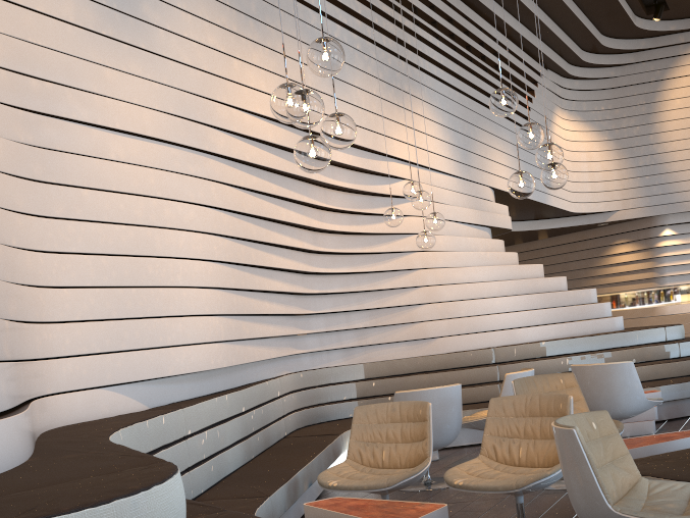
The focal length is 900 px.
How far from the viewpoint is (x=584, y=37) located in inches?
596

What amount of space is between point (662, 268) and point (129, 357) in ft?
44.8

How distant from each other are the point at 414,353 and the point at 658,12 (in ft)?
28.9

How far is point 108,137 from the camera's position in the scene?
517 cm

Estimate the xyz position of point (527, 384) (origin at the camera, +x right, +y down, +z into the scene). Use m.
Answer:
(1.34, 0.92, 6.55)

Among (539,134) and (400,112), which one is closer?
(539,134)

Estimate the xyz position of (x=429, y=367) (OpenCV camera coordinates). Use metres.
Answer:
(0.87, 1.12, 9.22)

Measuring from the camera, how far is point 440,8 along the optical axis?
1088cm

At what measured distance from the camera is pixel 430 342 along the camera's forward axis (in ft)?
30.5

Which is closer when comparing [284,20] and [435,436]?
[435,436]

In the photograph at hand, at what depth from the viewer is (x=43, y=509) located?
192 centimetres

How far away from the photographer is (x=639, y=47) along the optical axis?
637 inches

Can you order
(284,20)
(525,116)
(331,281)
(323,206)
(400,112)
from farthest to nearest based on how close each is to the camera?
(525,116) > (400,112) > (331,281) > (323,206) > (284,20)

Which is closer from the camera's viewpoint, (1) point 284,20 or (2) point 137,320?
(2) point 137,320

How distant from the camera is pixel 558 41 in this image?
1457 centimetres

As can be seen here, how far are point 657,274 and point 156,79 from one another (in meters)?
13.1

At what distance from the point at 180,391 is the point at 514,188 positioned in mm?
2411

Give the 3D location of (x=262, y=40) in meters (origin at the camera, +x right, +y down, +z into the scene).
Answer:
(-0.62, -1.61, 6.89)

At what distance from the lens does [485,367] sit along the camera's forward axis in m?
9.22

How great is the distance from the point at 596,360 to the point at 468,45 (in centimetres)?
452

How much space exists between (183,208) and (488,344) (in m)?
4.73

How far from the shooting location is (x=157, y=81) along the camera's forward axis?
18.6 feet

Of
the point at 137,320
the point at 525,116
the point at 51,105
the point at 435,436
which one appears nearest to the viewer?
the point at 51,105
